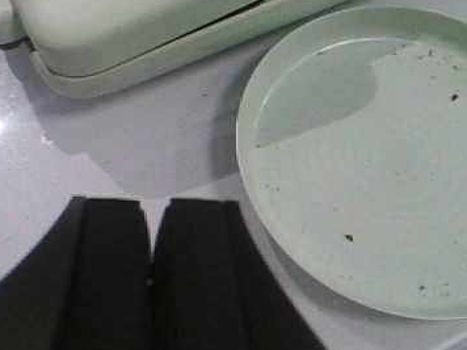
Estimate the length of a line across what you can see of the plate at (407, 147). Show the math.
Actual size ≈ 18.1 cm
Edges: (405, 8), (405, 315)
Size in pixels = 315 - 8 = 307 px
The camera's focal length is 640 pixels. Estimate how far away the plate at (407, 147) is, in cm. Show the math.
Depth = focal length * actual size / size in pixels = 640 * 18.1 / 307 = 37.7 cm
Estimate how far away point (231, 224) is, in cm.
10.7
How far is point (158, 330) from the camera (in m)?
0.09
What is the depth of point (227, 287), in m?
0.09
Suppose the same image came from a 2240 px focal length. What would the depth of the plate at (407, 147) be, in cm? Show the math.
Depth = focal length * actual size / size in pixels = 2240 * 18.1 / 307 = 132.1 cm
